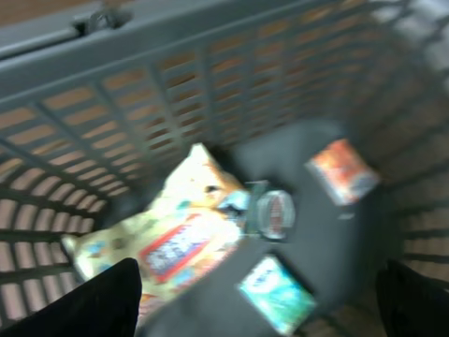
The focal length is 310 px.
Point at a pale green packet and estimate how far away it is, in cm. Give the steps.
Pixel: (284, 302)
Opposite edges: (260, 312), (294, 280)
Size in pixels = √((294 - 260)² + (312 - 280)²) = 47 px
Physical size ≈ 5.1 cm
Depth = focal length · physical size / size in pixels = 310 · 5.1 / 47 = 33.6 cm
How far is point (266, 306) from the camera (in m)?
0.336
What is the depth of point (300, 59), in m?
0.275
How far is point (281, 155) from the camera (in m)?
0.410
